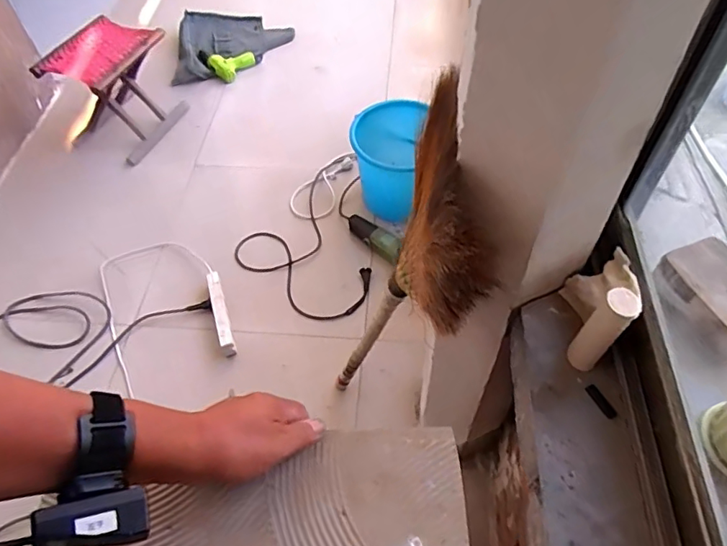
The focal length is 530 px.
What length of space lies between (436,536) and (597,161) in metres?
0.357

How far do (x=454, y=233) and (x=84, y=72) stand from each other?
4.735 feet

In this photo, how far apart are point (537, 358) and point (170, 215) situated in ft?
4.111

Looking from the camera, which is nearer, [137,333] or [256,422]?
[256,422]

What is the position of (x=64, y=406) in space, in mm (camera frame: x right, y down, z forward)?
(-201, 90, 359)

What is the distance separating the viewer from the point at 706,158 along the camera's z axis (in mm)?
2054

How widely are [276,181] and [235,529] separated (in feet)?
4.300

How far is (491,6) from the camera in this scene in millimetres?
404

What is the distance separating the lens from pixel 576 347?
0.591 meters

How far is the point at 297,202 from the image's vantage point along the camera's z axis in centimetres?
159.3

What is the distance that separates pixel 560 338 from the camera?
24.60 inches

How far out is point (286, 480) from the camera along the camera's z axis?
472 mm

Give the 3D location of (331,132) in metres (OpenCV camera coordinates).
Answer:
(-0.113, -0.497, 1.891)

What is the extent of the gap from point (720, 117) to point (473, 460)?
6.092 ft

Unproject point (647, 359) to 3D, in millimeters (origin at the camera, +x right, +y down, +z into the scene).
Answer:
(287, 88, 540)

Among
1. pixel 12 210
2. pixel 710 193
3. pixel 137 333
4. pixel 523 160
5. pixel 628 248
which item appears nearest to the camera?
pixel 523 160

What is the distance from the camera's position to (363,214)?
1.500 metres

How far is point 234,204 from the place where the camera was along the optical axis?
162.4cm

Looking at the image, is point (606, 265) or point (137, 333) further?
point (137, 333)

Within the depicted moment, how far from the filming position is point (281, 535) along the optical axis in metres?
0.449

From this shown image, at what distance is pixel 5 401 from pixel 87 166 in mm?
1588

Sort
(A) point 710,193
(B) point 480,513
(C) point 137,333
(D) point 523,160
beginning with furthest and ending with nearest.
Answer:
(A) point 710,193, (C) point 137,333, (B) point 480,513, (D) point 523,160

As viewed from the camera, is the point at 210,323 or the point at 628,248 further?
the point at 210,323
